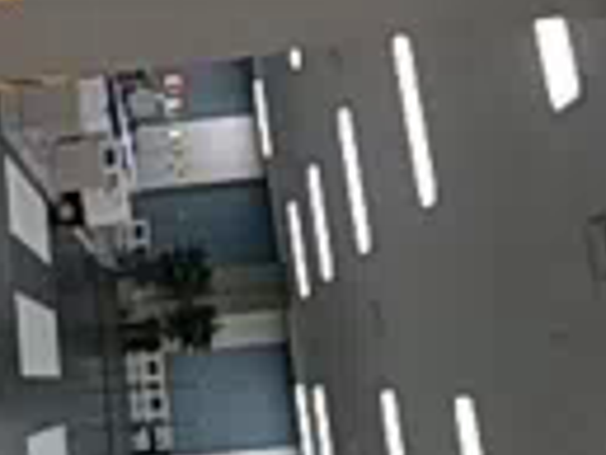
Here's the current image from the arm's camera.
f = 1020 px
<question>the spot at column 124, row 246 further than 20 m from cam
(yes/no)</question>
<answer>No.</answer>
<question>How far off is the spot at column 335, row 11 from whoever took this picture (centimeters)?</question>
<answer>Approximately 273.7 cm.</answer>
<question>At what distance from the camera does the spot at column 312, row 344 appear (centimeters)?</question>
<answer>Approximately 1024.5 cm.</answer>
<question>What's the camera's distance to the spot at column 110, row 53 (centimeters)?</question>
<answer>Approximately 275.0 cm.</answer>
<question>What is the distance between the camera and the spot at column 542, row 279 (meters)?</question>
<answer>Approximately 4.982 m.</answer>
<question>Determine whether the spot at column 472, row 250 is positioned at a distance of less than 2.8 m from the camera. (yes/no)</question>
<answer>No.</answer>
